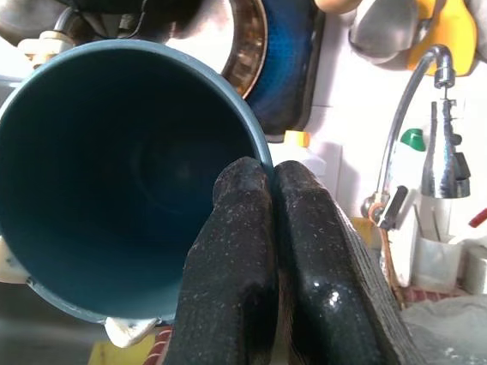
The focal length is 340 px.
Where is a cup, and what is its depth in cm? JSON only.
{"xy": [111, 146], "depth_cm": 16.2}
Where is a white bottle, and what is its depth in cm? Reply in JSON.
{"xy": [293, 148], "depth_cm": 53.3}
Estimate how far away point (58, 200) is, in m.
0.132
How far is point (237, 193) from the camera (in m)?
0.073
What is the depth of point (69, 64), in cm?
10.1
